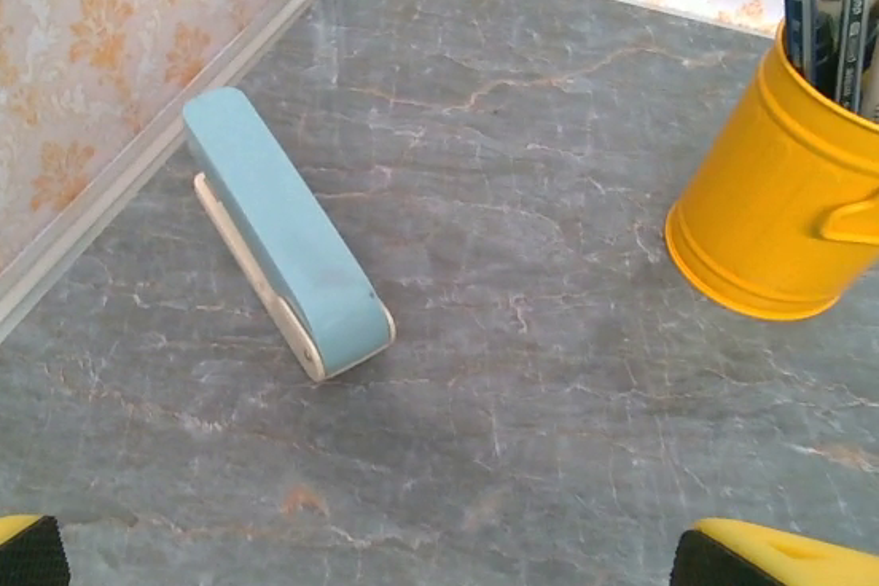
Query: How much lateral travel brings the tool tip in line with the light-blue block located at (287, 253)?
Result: Left: 0.036 m
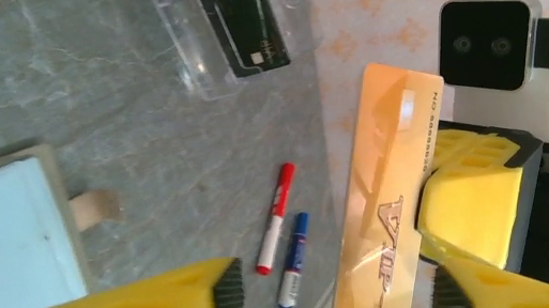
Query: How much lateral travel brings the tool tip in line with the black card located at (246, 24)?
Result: Left: 0.084 m
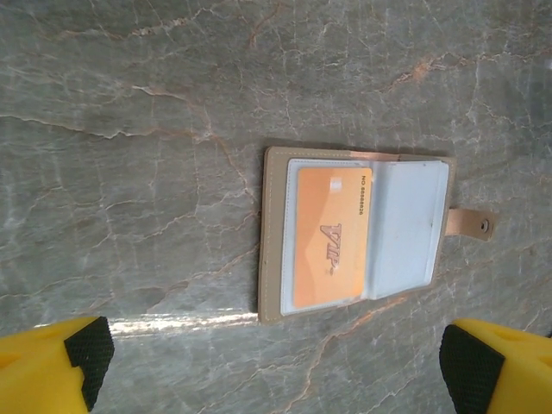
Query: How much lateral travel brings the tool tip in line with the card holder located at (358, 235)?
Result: Right: 0.053 m
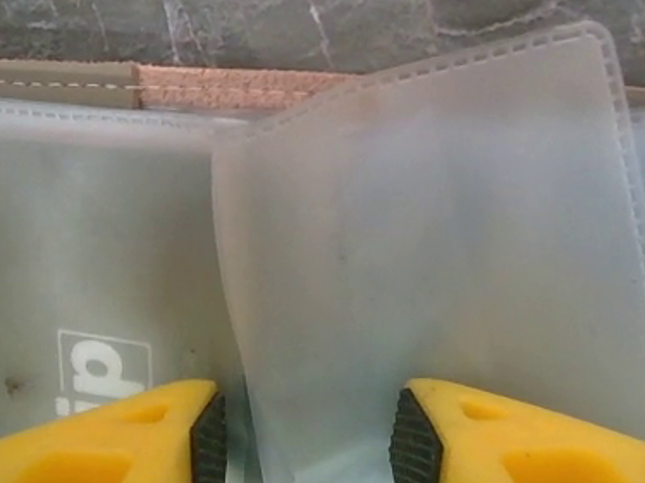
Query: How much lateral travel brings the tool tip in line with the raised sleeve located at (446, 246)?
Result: Right: 0.016 m
